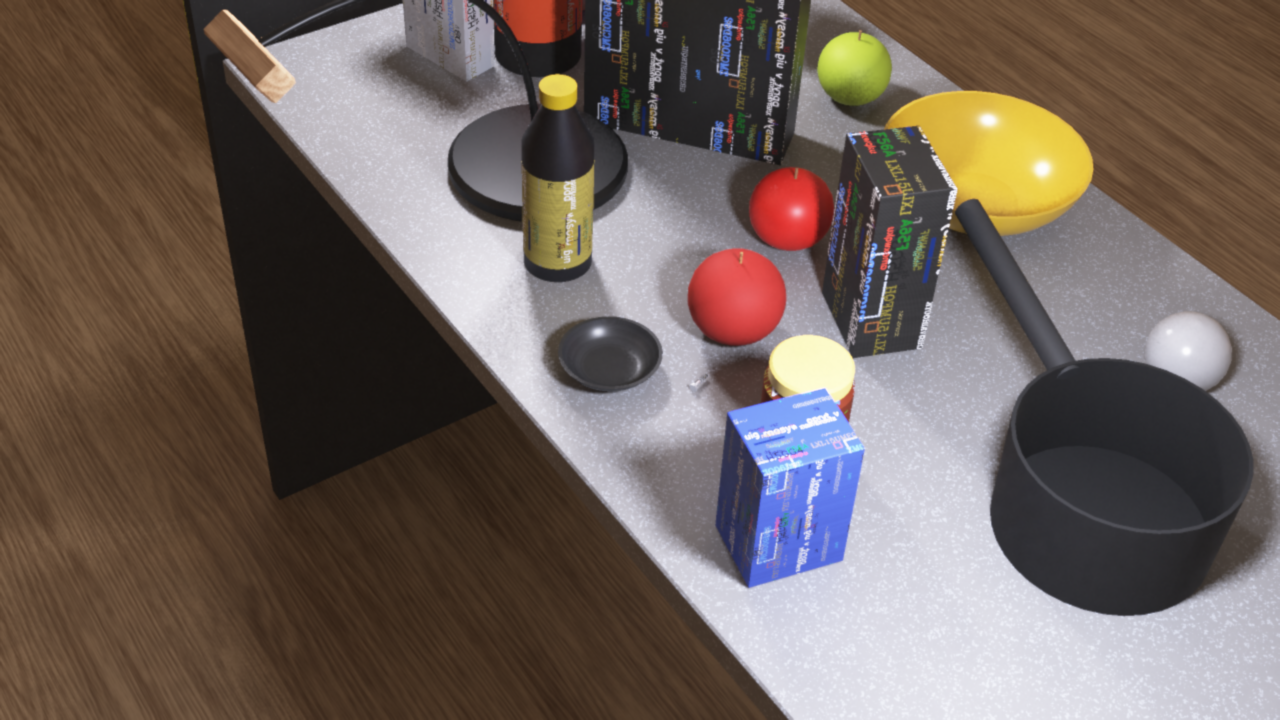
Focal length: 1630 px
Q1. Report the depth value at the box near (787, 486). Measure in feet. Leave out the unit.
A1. 3.6

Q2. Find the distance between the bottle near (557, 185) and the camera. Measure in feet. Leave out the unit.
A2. 4.4

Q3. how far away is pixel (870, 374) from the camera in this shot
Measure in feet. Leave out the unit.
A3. 4.4

